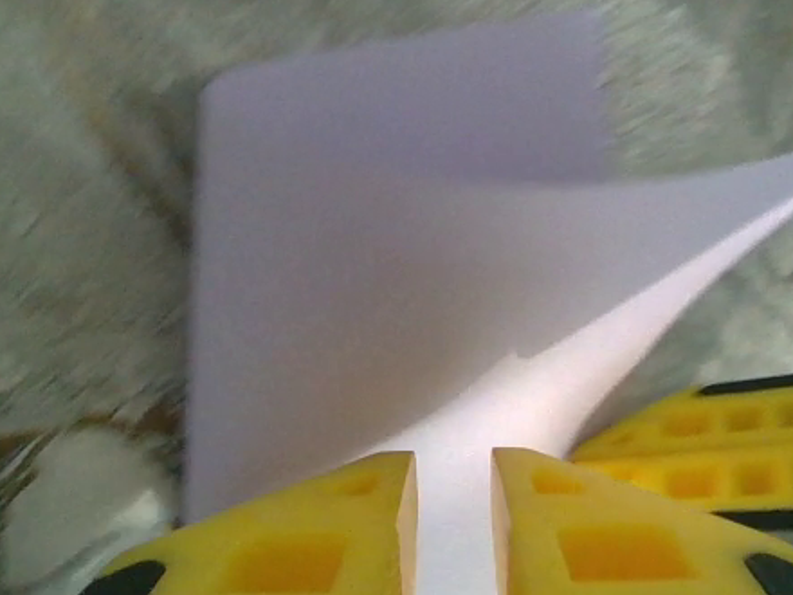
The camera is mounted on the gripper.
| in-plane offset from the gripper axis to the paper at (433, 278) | 0.3 cm left; 1.0 cm up. |
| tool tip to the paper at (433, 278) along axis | 3.7 cm. |
